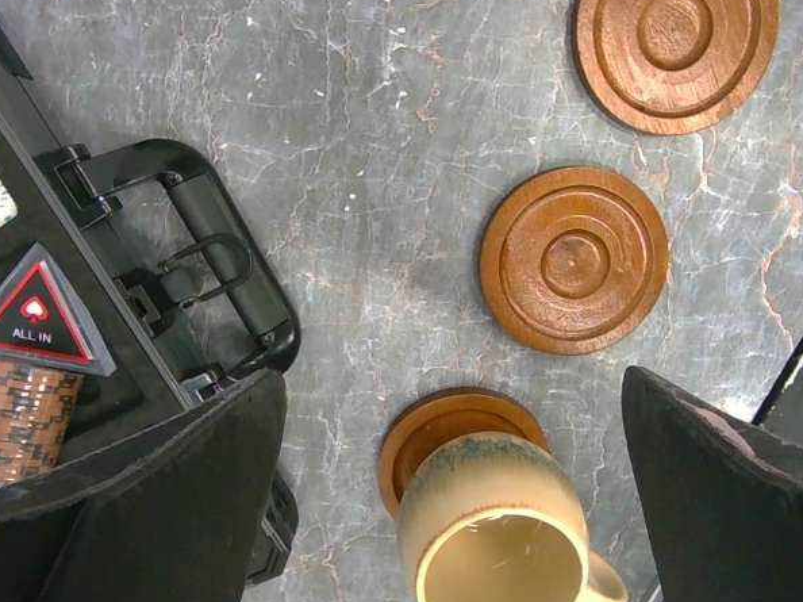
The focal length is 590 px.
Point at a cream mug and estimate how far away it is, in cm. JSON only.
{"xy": [506, 571], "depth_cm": 33.3}
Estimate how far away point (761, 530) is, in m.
0.079
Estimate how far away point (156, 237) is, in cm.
32.0
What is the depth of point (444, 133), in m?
0.319
